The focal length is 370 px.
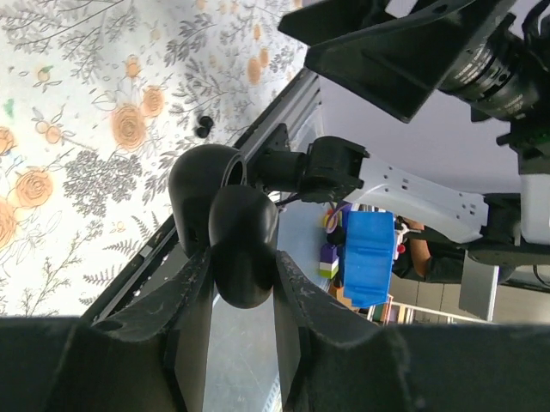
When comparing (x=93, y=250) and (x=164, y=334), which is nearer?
(x=164, y=334)

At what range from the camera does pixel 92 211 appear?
304mm

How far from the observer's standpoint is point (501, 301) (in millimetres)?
4134

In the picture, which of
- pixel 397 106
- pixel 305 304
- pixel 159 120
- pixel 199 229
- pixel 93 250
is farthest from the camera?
pixel 159 120

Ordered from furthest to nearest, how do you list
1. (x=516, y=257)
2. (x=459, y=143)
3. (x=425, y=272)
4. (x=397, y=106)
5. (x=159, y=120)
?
1. (x=425, y=272)
2. (x=459, y=143)
3. (x=516, y=257)
4. (x=159, y=120)
5. (x=397, y=106)

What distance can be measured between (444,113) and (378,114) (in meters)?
0.126

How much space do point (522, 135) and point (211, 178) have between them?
313 mm

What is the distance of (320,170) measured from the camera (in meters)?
0.500

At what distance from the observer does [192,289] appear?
96 millimetres

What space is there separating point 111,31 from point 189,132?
13.6 centimetres

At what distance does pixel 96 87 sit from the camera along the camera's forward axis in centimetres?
29.6

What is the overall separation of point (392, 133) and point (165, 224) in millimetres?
586

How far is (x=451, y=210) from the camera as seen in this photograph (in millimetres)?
519

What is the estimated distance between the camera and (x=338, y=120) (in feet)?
2.774

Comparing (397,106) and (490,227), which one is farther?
(490,227)

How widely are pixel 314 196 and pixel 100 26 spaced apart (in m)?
0.332

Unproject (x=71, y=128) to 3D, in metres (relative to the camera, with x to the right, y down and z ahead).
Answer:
(-0.160, -0.061, 0.279)

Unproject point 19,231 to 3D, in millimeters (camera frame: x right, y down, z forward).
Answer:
(-182, 18, 248)

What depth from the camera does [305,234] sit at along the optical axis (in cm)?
81.8

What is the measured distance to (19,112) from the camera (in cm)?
24.0

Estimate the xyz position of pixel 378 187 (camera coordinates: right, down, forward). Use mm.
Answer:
(137, -25, 505)

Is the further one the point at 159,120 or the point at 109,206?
the point at 159,120

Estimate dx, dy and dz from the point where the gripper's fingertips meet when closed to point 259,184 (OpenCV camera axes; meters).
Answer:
(-0.010, -0.053, 0.406)

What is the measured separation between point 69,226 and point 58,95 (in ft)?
0.332

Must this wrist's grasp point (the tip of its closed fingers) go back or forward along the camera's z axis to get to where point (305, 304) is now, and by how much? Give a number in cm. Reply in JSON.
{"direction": "back", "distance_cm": 5.9}

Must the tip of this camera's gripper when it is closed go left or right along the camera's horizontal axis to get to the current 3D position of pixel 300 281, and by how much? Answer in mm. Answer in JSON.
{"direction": "right", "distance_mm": 21}

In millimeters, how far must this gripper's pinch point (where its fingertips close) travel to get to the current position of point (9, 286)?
202
